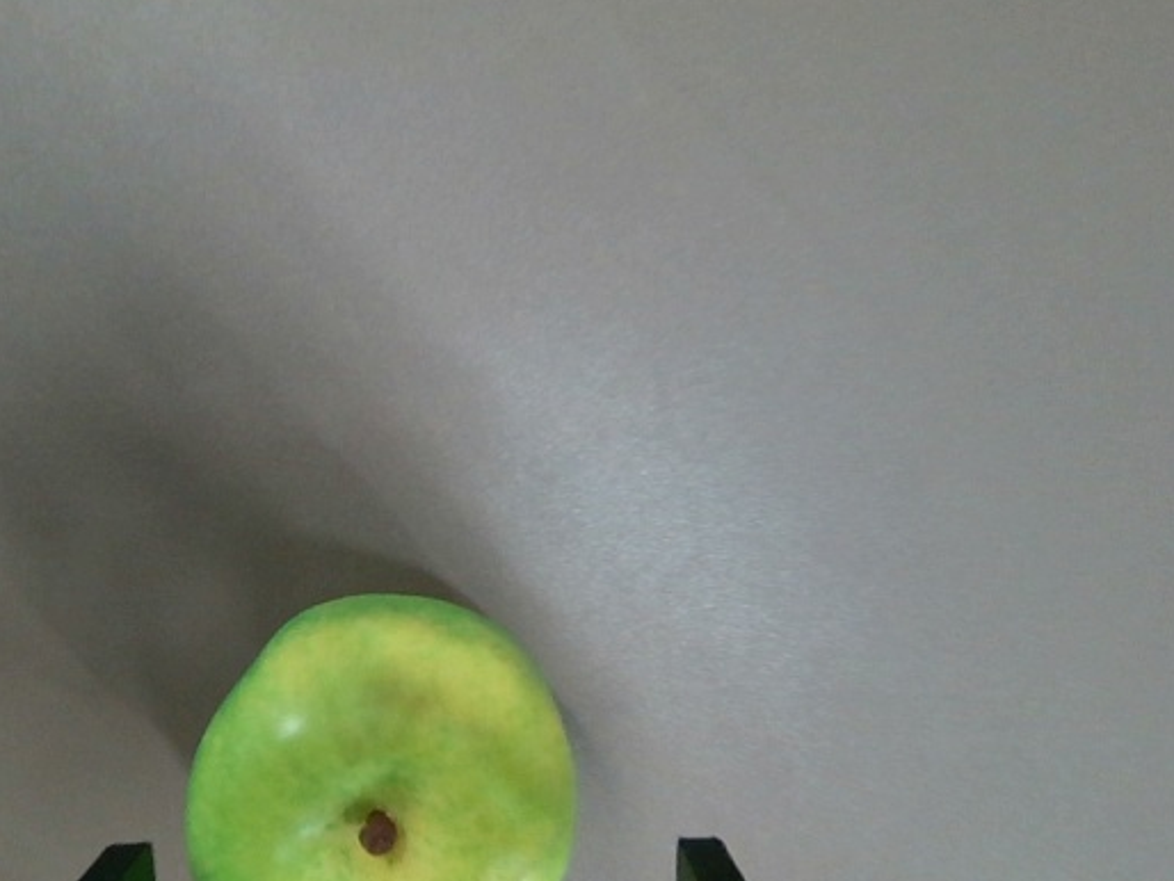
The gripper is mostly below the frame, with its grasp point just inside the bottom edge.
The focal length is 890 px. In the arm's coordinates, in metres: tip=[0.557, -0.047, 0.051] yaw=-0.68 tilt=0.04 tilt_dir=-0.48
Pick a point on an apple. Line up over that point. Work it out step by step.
Apple: at (382, 793)
Going straight down, the gripper lands at: (417, 856)
Gap right in the image ≈ -0.004 m
Gap up in the image ≈ 0.020 m
Image right, in the arm's axes = (cos(yaw), sin(yaw)) = (cos(-0.68), sin(-0.68)) = (0.778, -0.629)
Image up, in the arm's axes = (-sin(yaw), cos(yaw)) = (0.629, 0.778)
Move = gap right × image right + gap up × image up = -0.004 × (0.778, -0.629) + 0.020 × (0.629, 0.778) = (0.009, 0.018) m
Goal = tip + move = (0.557, -0.047) + (0.009, 0.018) = (0.566, -0.029) m
Length of the move = √(0.009² + 0.018²) = 0.02012 m
Lined up already (within 0.02 m)? 0.02012 ≥ 0.02, so no
